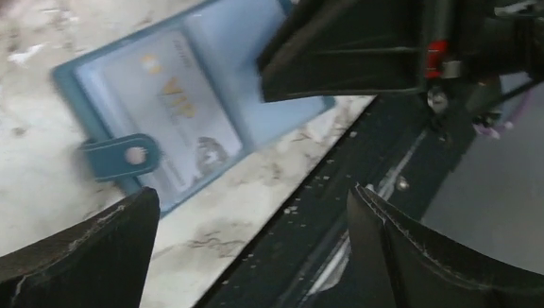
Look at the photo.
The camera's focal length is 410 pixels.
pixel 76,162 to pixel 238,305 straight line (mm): 144
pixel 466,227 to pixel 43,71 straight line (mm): 422
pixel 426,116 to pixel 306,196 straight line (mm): 170
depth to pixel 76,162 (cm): 22.6
